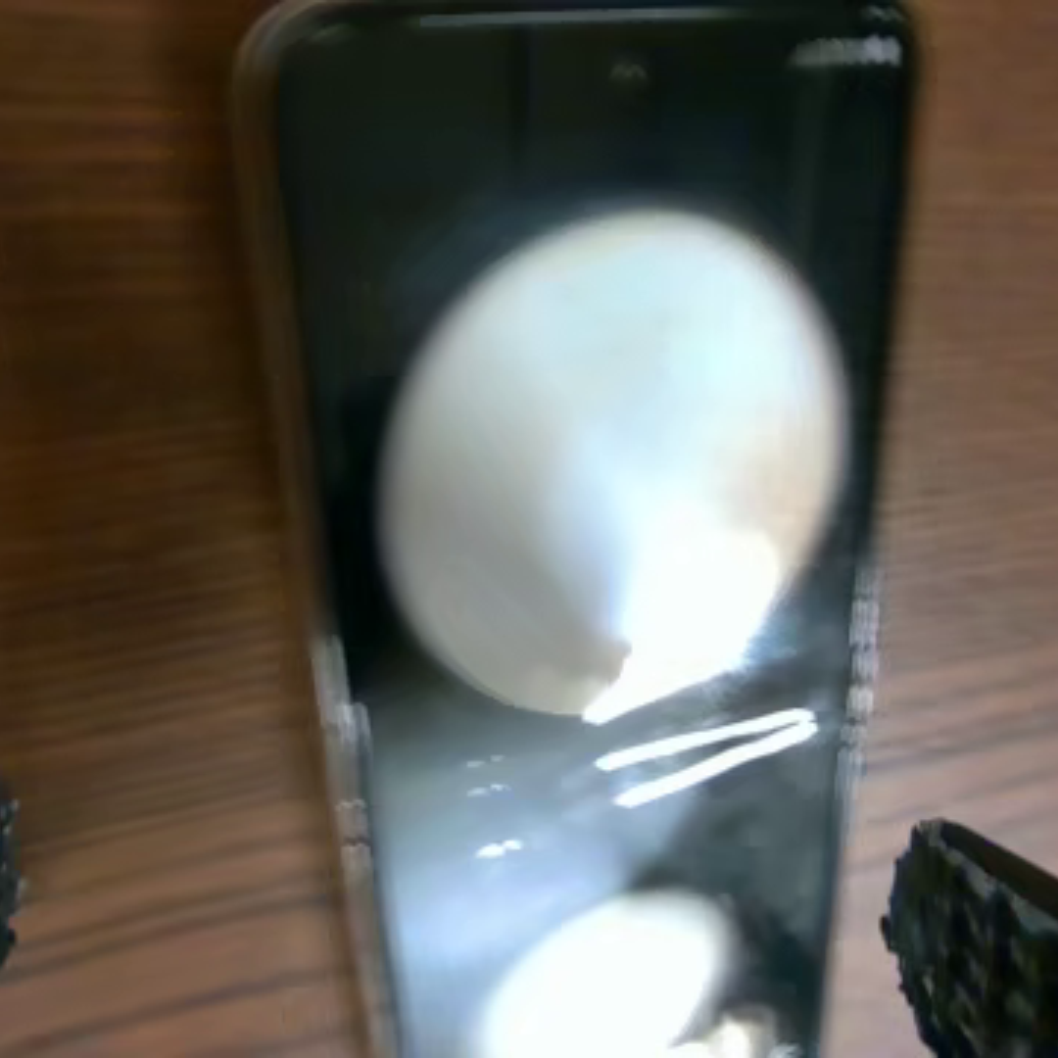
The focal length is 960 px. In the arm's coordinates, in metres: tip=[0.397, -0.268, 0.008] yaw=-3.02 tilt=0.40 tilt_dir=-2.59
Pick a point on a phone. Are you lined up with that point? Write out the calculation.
Phone: pixel (574, 192)
Spot straight below the gripper: (418, 799)
Error right in the picture ~ 0.015 m
Error up in the picture ~ 0.065 m
Picture right, in the arm's axes = (cos(yaw), sin(yaw)) = (cos(-3.02), sin(-3.02)) = (-0.993, -0.121)
Picture up, in the arm's axes = (-sin(yaw), cos(yaw)) = (0.121, -0.993)
Move = error right * picture right + error up * picture up = 0.015 * (-0.993, -0.121) + 0.065 * (0.121, -0.993) = (-0.007, -0.066) m
Target = tip + move = (0.397, -0.268) + (-0.007, -0.066) = (0.390, -0.334) m
Distance to move = sqrt((-0.007)**2 + (-0.066)**2) = 0.066 m
Lined up (within 0.02 m)? 0.066 >= 0.02, so no
